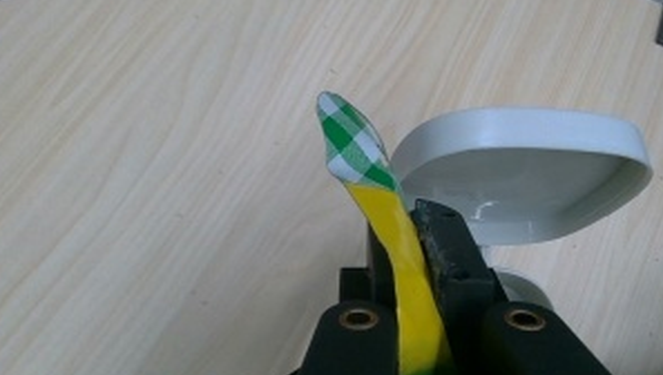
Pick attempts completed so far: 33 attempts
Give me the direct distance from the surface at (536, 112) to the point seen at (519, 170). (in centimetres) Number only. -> 3.1
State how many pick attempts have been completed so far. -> 33 pick attempts have been completed so far.
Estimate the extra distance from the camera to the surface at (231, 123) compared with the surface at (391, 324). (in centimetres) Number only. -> 24.0
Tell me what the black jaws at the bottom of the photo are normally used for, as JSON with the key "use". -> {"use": "gripping and holding objects"}
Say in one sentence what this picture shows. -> A black gripper holds a yellow strip with a green-and-white checked tip beside a white, shallow, rounded object over a pale wood-grain surface.
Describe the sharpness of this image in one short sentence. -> The image is somewhat soft and low in resolution.
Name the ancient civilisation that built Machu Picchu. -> The Inca
